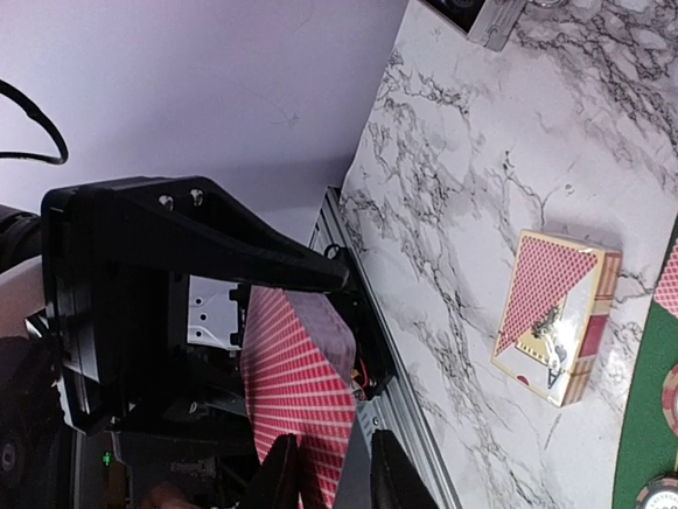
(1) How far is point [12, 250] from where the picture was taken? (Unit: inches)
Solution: 5.1 inches
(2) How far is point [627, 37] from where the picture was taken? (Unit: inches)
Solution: 6.6 inches
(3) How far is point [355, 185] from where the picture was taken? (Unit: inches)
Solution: 20.5 inches
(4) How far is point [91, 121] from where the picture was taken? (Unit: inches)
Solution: 17.2 inches
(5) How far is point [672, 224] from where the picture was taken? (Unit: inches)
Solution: 6.0 inches
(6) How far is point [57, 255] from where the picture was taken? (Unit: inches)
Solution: 4.5 inches
